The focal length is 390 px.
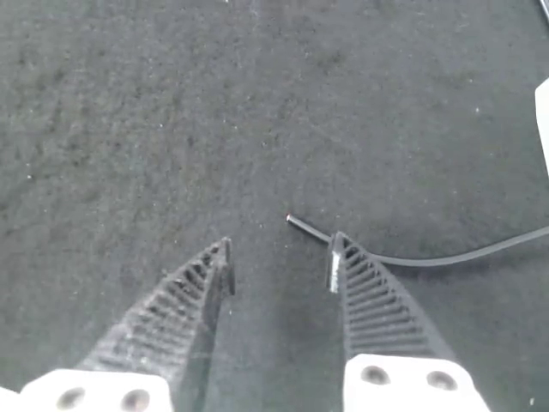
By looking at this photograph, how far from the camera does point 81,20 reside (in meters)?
0.18

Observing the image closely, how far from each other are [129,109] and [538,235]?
180mm

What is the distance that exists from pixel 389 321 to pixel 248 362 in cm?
7.0

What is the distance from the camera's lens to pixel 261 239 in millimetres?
159

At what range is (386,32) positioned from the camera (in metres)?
0.18

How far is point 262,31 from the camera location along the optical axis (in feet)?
0.59

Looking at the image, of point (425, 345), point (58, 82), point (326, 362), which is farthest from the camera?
point (58, 82)

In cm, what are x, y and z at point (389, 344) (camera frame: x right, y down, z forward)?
(2.8, 3.4, 9.2)

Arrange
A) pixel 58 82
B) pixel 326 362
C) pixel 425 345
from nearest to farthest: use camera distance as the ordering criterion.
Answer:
pixel 425 345 < pixel 326 362 < pixel 58 82

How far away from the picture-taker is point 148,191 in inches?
6.42

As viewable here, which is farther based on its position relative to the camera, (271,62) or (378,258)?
(271,62)

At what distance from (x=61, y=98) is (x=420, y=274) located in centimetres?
17.0

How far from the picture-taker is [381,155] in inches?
6.58

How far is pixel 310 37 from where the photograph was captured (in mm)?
179

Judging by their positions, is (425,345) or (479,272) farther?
(479,272)

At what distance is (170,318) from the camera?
9.0 cm

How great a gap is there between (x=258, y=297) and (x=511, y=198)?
113 mm

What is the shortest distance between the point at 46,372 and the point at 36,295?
0.03 meters

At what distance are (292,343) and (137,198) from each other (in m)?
0.09

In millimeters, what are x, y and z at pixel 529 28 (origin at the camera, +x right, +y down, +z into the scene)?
(122, -81, 181)

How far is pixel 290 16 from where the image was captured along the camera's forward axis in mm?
182

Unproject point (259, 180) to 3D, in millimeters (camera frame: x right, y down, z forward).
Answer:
(-4, -9, 164)

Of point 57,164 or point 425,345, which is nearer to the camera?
point 425,345
